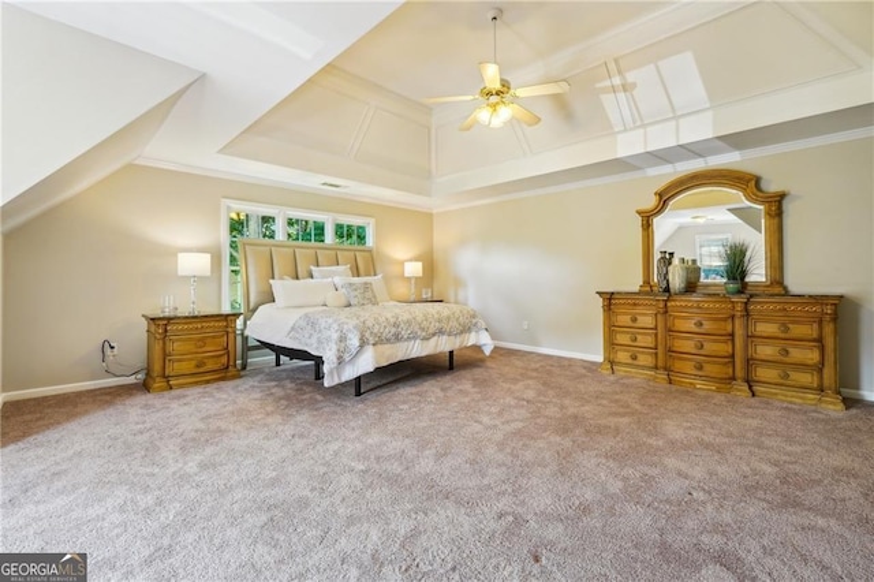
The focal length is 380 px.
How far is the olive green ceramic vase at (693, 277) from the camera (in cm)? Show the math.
Opposite edges: (693, 258), (693, 292)
Actual size ≈ 37.5 cm
Size in the image = 292 - 258 = 34 px
Depth = focal length · actual size / size in the image = 380 · 37.5 / 34 = 419.1 cm
